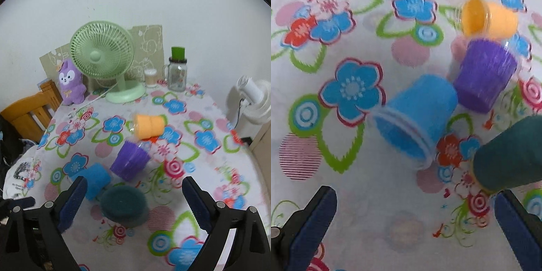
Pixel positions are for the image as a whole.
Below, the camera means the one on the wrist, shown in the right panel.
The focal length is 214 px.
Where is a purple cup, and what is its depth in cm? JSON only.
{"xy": [484, 76], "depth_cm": 22.2}
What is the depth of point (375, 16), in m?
0.303
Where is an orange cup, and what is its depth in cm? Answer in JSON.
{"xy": [488, 19], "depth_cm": 24.7}
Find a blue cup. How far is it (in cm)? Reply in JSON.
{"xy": [415, 120], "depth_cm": 18.2}
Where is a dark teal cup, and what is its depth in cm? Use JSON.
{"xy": [522, 154], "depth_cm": 14.8}
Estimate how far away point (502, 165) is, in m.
0.176
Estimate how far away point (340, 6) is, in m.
0.306
